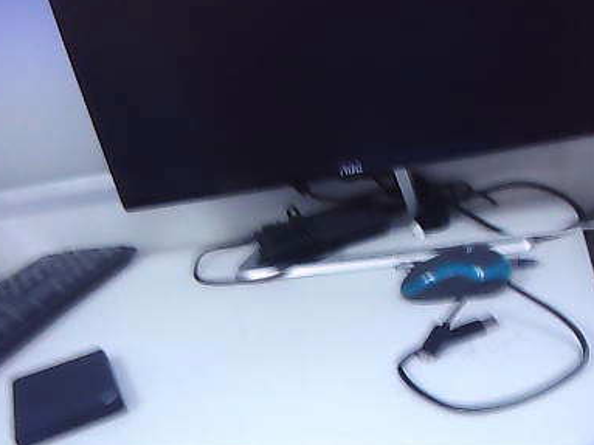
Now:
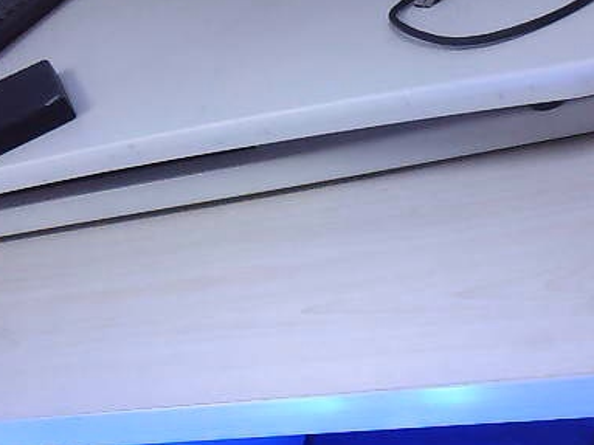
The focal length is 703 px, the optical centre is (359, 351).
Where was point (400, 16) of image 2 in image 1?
[406, 369]
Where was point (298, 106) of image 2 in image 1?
[321, 441]
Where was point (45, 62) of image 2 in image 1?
[101, 352]
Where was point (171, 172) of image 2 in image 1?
out of view
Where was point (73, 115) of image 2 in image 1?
[125, 410]
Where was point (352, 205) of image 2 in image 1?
out of view
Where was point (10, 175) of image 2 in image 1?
out of view
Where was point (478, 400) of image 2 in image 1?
out of view
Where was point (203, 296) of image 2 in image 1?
out of view
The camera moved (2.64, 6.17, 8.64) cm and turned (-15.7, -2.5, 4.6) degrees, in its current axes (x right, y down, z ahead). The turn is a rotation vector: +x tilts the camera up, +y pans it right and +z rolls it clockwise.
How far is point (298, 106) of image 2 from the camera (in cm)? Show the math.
Match in image 1: (321, 441)
Lens distortion: small
Without the rotation = (321, 441) rotated by (15.7, 2.5, -4.6) degrees = (351, 249)
Shift in y = 249 - 106 = 143 px
Pixels from centre = 249 - 351 = -102 px
Depth = (focal length · move down - pixels from centre · move ahead) / shift = (703 · 6.17 - (-102) · 8.64) / 143 = (4337.51 - (-881.28)) / 143 = 5218.79 / 143 = 36.5 cm
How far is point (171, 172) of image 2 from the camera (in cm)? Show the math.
Match in image 1: out of view, so can't triangulate
Depth by eye ≈ 42.7 cm
